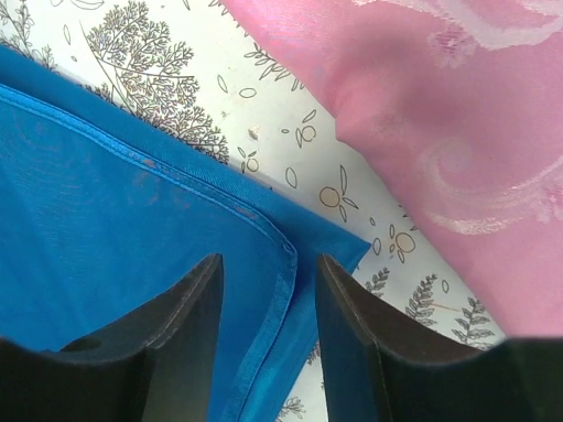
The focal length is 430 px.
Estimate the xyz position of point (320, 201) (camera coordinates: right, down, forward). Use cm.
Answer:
(1.5, -0.4, 17.5)

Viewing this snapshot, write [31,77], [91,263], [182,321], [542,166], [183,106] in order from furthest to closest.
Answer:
[91,263]
[31,77]
[183,106]
[542,166]
[182,321]

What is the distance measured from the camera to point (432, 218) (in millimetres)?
150

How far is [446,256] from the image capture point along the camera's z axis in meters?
0.154

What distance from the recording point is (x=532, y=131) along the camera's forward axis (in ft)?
0.430

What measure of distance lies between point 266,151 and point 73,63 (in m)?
0.109

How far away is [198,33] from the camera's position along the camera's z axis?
0.176 m

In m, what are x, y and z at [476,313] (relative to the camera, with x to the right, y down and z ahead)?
(0.073, 0.038, 0.163)

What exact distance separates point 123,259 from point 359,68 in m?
0.152

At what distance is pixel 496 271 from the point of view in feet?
0.490

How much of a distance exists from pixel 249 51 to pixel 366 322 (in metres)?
0.122

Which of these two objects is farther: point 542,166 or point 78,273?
point 78,273

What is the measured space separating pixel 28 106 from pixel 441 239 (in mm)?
196

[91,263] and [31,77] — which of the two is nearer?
[31,77]

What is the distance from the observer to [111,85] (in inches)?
7.88

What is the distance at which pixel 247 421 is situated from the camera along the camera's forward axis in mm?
204

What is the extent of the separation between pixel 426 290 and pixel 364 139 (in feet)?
0.215

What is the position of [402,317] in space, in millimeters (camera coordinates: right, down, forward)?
(25, 22, 91)

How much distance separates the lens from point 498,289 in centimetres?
15.1

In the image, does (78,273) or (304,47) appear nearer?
(304,47)

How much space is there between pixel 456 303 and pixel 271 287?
2.91 inches

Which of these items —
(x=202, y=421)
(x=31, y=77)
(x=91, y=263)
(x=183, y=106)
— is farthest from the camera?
(x=91, y=263)

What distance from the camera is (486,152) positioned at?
136 millimetres
